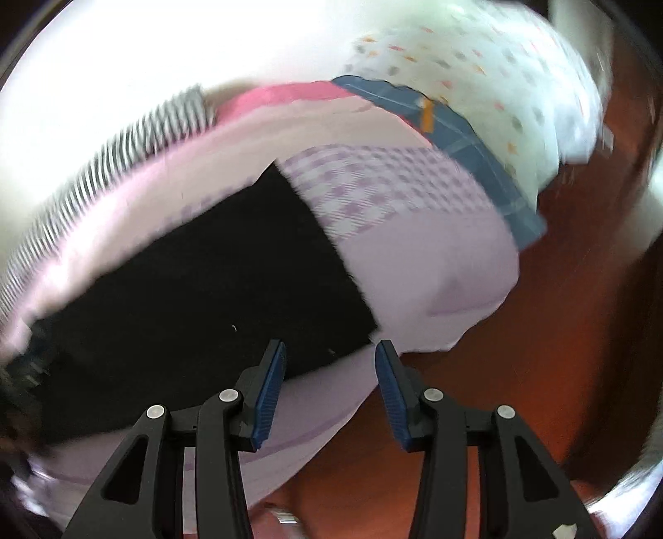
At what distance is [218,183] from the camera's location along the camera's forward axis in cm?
23.8

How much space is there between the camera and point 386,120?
325mm

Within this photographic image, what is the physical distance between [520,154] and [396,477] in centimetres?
71.8

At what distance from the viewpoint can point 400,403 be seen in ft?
0.246

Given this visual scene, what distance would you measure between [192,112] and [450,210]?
43.7 cm

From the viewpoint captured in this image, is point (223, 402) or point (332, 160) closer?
point (223, 402)

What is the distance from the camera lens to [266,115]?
0.329 m

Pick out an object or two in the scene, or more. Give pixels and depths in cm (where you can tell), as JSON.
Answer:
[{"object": "lilac checked panel", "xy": [365, 183], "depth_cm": 20.8}, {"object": "blue plaid cloth", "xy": [477, 141], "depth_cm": 29.4}, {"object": "reddish-brown floor", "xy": [560, 332]}, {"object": "white spotted pillow", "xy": [489, 66]}]

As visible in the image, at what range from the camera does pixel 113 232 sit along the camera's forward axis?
0.247 metres

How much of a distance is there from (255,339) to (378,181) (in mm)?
163

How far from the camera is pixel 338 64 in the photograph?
496 mm

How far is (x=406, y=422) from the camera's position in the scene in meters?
0.067

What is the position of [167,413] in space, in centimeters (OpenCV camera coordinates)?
(-5.3, 4.4, 6.3)

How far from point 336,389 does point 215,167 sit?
270mm

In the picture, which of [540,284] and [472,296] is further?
[540,284]

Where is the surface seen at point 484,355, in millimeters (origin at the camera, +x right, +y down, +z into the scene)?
(374, 181, 521)

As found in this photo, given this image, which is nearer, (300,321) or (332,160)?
(300,321)

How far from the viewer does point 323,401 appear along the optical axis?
5.23 inches
